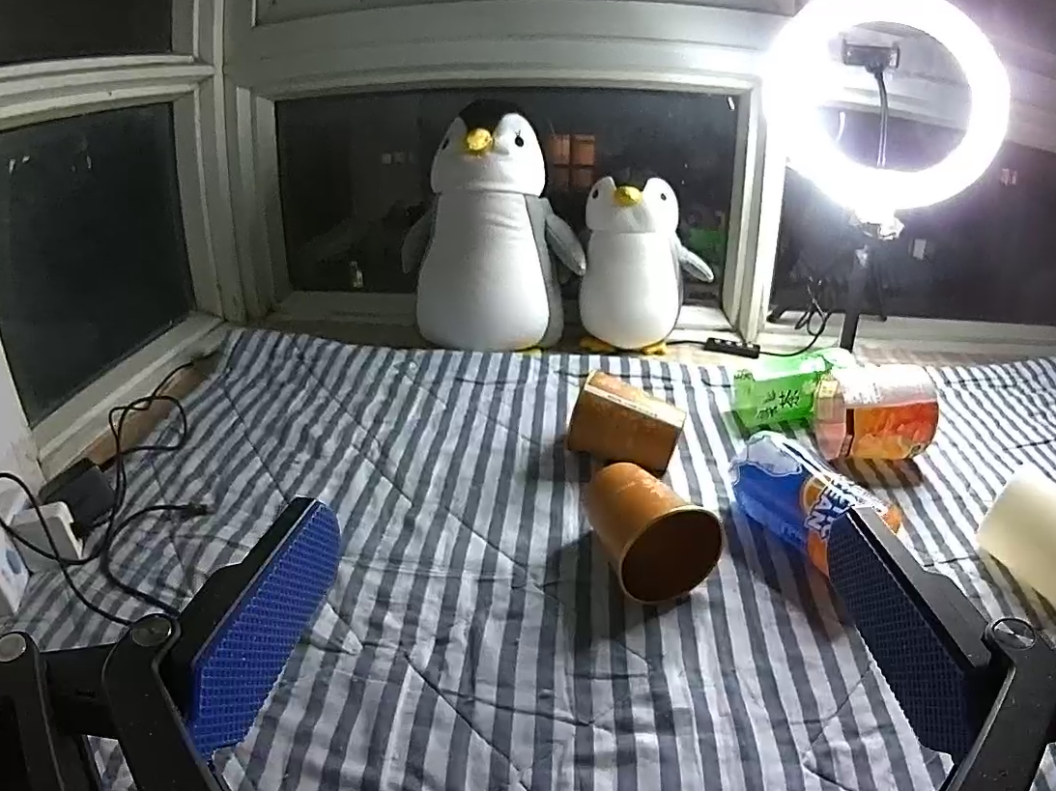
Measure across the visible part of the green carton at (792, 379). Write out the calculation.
Actual span ≈ 6.5 cm
Edge pixels: (788, 355), (800, 421)
Apparent span = sqrt((800 - 788)^2 + (421 - 355)^2) = 67 px
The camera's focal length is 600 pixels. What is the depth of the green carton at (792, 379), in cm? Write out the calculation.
Depth = focal length * actual span / apparent span = 600 * 6.5 / 67 = 58.2 cm
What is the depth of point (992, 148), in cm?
50.8
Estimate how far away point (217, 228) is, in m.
0.720
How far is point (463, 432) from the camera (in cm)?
54.1
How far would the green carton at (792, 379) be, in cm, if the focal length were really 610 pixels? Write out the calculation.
Depth = focal length * actual span / apparent span = 610 * 6.5 / 67 = 59.2 cm
